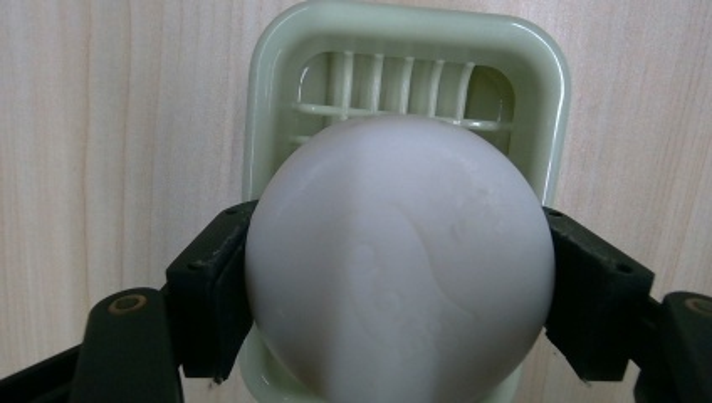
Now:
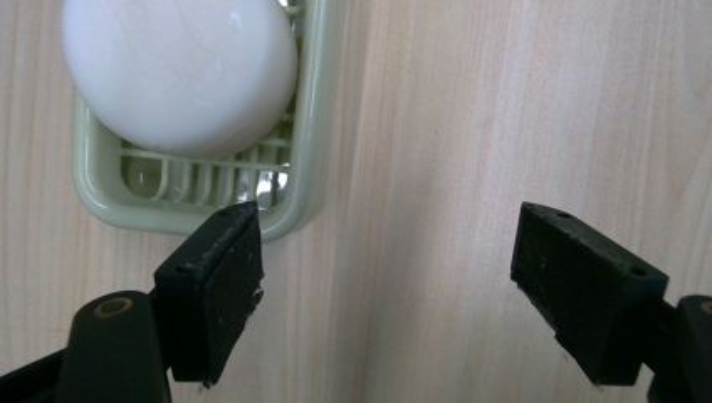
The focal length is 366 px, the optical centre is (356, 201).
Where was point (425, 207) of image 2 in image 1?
hidden
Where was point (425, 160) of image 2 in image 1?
hidden
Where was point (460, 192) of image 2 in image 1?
hidden
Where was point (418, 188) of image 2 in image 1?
hidden
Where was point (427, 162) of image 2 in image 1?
hidden
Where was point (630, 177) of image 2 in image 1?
out of view
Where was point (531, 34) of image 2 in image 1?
out of view
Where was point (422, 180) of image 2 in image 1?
hidden
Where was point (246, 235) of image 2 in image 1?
on the gripper
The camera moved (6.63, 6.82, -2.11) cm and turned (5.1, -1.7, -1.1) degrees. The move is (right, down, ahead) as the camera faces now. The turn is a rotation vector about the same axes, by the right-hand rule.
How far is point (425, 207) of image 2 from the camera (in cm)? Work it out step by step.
In image 1: hidden, so can't triangulate
Depth by eye ≈ 15.4 cm
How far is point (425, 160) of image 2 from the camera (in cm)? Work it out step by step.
In image 1: hidden, so can't triangulate
Depth by eye ≈ 15.2 cm
